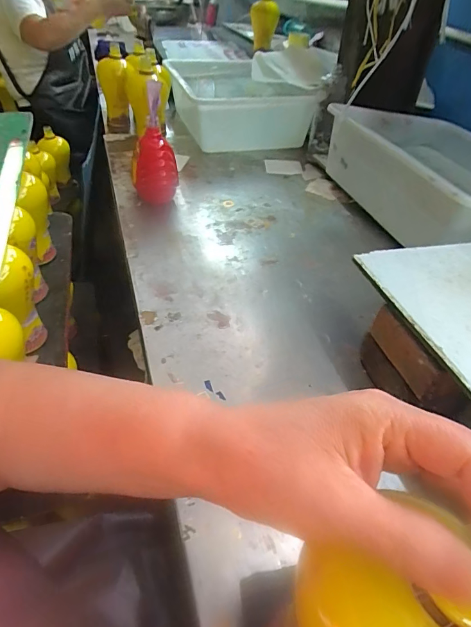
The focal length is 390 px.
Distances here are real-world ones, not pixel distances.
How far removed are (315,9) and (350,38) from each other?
2.161 feet

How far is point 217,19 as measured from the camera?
237.8 cm

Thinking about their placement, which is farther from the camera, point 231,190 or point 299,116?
point 299,116

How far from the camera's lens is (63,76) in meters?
1.438

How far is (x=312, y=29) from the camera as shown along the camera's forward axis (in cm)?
154.9

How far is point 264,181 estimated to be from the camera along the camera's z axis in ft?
3.354

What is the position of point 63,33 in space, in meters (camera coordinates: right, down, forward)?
(-0.497, -0.808, 1.127)

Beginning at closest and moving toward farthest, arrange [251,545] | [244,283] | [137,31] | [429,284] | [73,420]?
[73,420] < [251,545] < [429,284] < [244,283] < [137,31]

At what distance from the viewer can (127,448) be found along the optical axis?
0.219 m

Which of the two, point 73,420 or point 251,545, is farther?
point 251,545

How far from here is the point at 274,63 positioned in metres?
1.193

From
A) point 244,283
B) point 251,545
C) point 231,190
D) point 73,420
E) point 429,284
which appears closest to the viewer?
point 73,420

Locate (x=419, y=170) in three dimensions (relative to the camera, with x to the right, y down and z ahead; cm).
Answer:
(30.9, -23.9, 65.3)

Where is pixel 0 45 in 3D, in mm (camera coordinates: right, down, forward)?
(-763, -871, 1266)

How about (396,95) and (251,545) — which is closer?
(251,545)

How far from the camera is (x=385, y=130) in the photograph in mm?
967

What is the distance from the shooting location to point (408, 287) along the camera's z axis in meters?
0.506

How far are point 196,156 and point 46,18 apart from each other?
548 mm

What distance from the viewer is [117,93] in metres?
1.111

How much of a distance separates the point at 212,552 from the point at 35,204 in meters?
0.637

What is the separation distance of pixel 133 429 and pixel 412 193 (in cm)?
65.7

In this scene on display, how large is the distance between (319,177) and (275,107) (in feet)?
0.738

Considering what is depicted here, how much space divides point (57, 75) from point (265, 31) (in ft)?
2.526
